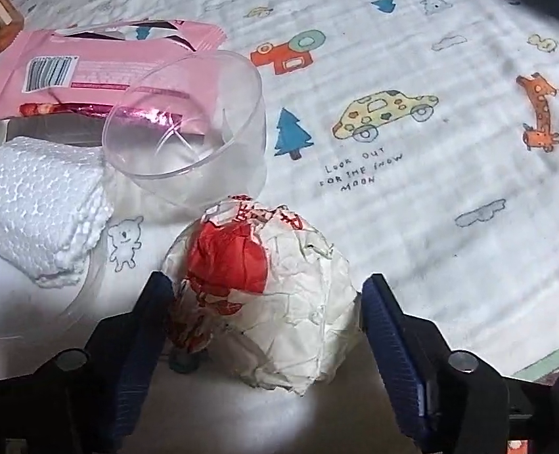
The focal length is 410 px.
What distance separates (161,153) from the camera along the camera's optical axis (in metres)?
0.19

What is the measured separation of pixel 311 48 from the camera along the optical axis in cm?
20.9

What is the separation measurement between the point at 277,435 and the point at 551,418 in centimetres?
8.3

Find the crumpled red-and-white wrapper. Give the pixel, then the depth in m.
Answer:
(264, 281), 0.102 m

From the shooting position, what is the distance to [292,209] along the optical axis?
163mm

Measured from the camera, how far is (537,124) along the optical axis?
0.15 metres

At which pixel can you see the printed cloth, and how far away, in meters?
[461, 149], 0.154 meters

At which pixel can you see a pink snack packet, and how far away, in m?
[93, 77], 0.174 m

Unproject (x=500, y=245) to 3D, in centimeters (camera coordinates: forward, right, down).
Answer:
(13.0, 7.9, 0.8)

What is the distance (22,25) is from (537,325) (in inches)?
20.85

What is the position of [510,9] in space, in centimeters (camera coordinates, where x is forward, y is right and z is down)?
(18.8, 14.1, -12.5)

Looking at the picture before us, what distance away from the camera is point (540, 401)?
6.9 centimetres

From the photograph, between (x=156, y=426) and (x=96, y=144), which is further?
(x=96, y=144)

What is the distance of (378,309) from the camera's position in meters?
0.10

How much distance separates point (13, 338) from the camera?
0.14m

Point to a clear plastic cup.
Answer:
(192,143)

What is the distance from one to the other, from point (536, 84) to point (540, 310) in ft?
0.37

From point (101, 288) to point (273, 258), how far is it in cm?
9.9

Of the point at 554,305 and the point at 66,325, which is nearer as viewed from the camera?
the point at 554,305

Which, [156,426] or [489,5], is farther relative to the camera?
[489,5]

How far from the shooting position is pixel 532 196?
5.28 inches
